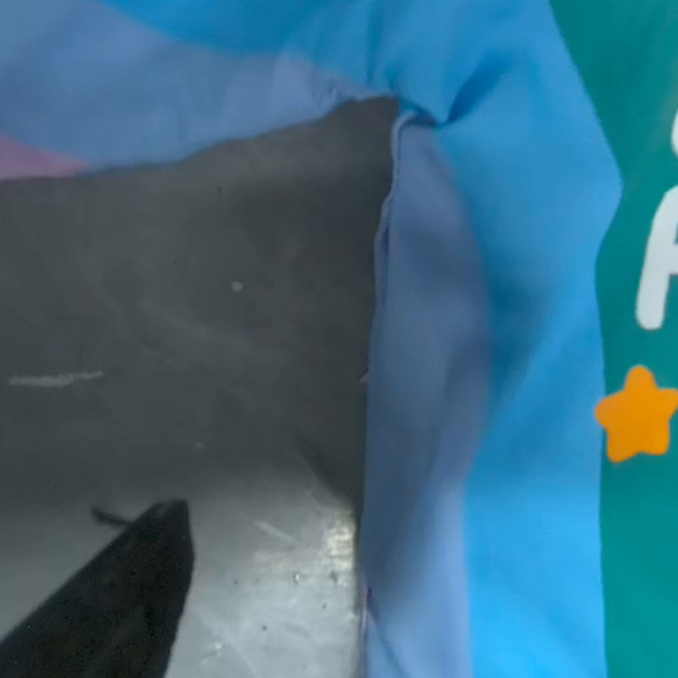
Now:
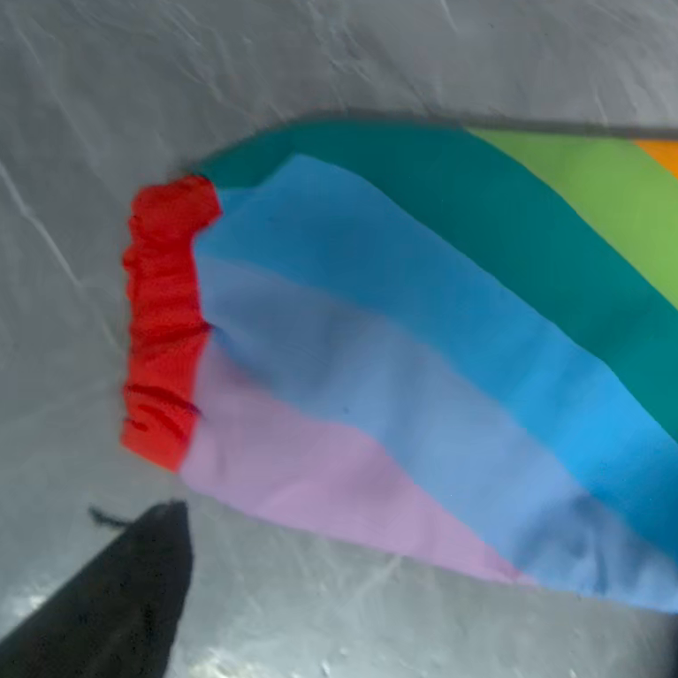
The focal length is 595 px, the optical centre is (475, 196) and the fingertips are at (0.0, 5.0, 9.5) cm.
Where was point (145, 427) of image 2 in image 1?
out of view
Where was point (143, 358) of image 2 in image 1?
out of view
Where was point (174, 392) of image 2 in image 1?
out of view
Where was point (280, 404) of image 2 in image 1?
out of view
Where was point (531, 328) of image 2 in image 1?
out of view
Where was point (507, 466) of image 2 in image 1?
[7, 15]
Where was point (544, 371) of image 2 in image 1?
out of view
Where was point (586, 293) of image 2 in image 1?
out of view
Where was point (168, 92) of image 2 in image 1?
out of view
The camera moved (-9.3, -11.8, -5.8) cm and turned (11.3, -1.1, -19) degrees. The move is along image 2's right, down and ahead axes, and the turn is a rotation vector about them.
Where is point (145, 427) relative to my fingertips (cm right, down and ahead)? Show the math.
In image 1: out of view, so can't triangulate
Depth ≈ 16.3 cm
Right of the camera ≈ -9.0 cm
Down from the camera ≈ 5.9 cm
From the fingertips = (right, down, depth) - fingertips = (-9.0, 5.9, 16.3) - (0.0, 5.0, 9.5) = (-9.0, 0.9, 6.8) cm
Is that point where the fingertips would close? no
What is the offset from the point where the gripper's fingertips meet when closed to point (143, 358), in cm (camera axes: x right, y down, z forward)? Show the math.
In image 1: out of view, so can't triangulate
Depth ≈ 16.6 cm
Right of the camera ≈ -9.3 cm
Down from the camera ≈ 4.2 cm
From the fingertips = (right, down, depth) - fingertips = (-9.3, 4.2, 16.6) - (0.0, 5.0, 9.5) = (-9.3, -0.8, 7.1) cm
Is that point where the fingertips would close? no
